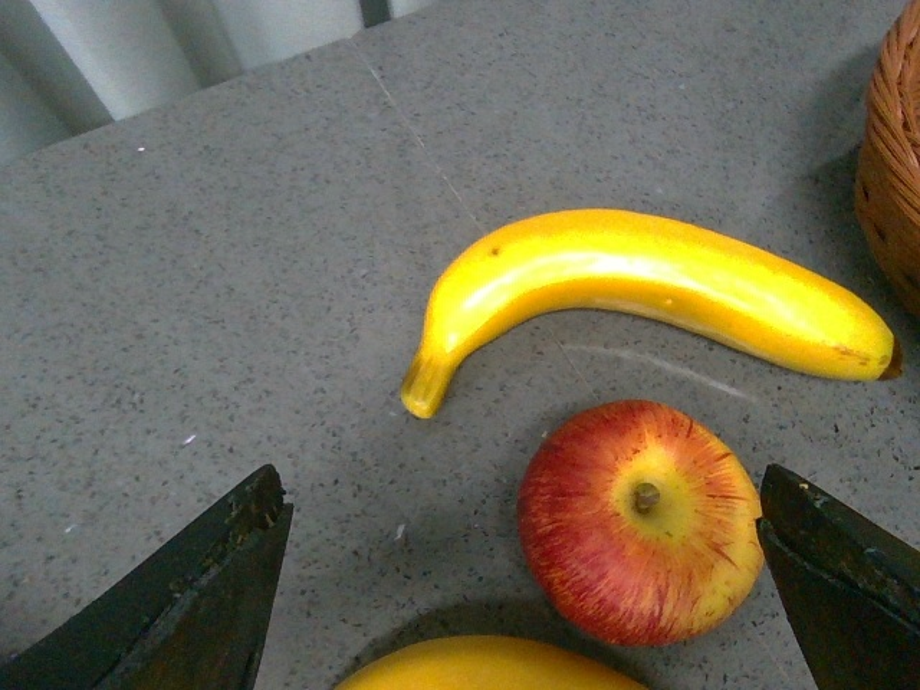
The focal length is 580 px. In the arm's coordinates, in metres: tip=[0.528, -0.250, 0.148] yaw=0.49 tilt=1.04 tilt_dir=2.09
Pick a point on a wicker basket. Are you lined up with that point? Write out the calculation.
Wicker basket: pixel (889, 168)
Where the gripper would land if lowered straight down: (491, 577)
Offset right in the image ≈ 0.154 m
Offset up in the image ≈ 0.141 m
Image right, in the arm's axes = (cos(yaw), sin(yaw)) = (cos(0.49), sin(0.49)) = (0.882, 0.471)
Image up, in the arm's axes = (-sin(yaw), cos(yaw)) = (-0.471, 0.882)
Move = offset right * image right + offset up * image up = 0.154 * (0.882, 0.471) + 0.141 * (-0.471, 0.882) = (0.069, 0.197) m
Target = tip + move = (0.528, -0.250) + (0.069, 0.197) = (0.597, -0.053) m
Distance to move = sqrt(0.069^2 + 0.197^2) = 0.209 m
Lined up (within 0.02 m)? 0.209 >= 0.02, so no
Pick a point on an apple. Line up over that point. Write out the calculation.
Apple: pixel (640, 506)
Where the gripper would land if lowered straight down: (491, 577)
Offset right in the image ≈ 0.041 m
Offset up in the image ≈ 0.010 m
Image right, in the arm's axes = (cos(yaw), sin(yaw)) = (cos(0.49), sin(0.49)) = (0.882, 0.471)
Image up, in the arm's axes = (-sin(yaw), cos(yaw)) = (-0.471, 0.882)
Move = offset right * image right + offset up * image up = 0.041 * (0.882, 0.471) + 0.010 * (-0.471, 0.882) = (0.031, 0.028) m
Target = tip + move = (0.528, -0.250) + (0.031, 0.028) = (0.559, -0.222) m
Distance to move = sqrt(0.031^2 + 0.028^2) = 0.042 m
Lined up to begin with (within 0.02 m)? 0.042 >= 0.02, so no
